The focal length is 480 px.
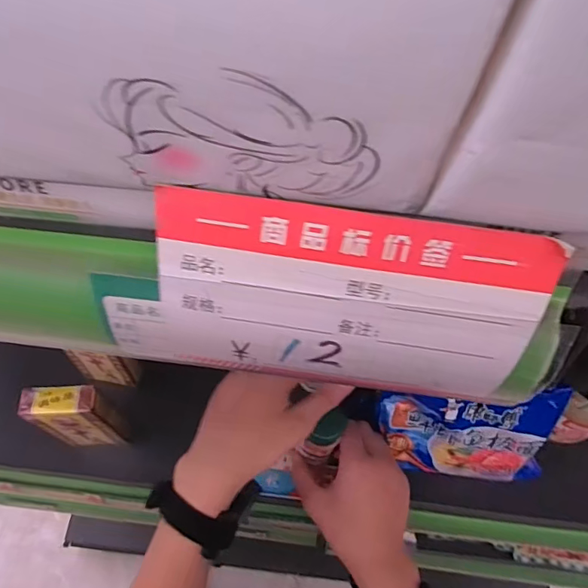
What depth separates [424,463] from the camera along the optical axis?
467mm

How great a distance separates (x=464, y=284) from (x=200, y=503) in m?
0.30

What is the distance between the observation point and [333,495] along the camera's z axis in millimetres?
419

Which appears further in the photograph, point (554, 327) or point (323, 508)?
point (323, 508)

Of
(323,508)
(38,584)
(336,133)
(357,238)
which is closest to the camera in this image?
(336,133)

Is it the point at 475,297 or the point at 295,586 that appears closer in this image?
the point at 475,297

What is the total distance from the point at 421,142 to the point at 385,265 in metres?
0.03

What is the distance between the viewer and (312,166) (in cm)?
9.5

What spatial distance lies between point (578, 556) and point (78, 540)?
104.8 centimetres

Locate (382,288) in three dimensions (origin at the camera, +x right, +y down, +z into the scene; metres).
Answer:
(0.021, -0.001, 0.115)

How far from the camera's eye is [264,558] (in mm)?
1149

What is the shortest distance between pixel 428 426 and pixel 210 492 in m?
0.21

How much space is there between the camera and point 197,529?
0.34m

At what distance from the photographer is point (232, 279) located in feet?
0.39

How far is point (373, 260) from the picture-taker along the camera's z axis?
11.1 cm

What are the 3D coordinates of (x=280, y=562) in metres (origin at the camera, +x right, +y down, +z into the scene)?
(-0.033, 0.651, 1.147)

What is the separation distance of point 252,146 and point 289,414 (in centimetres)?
30.8

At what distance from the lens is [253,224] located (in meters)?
0.11

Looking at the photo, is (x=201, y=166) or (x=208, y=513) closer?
(x=201, y=166)

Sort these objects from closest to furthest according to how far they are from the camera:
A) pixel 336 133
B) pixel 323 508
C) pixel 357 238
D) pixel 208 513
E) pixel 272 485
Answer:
pixel 336 133 → pixel 357 238 → pixel 208 513 → pixel 323 508 → pixel 272 485

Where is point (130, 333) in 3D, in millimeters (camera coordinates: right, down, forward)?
(-46, 11, 134)

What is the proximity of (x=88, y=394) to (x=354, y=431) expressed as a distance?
234mm

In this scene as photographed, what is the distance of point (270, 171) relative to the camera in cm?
9.7
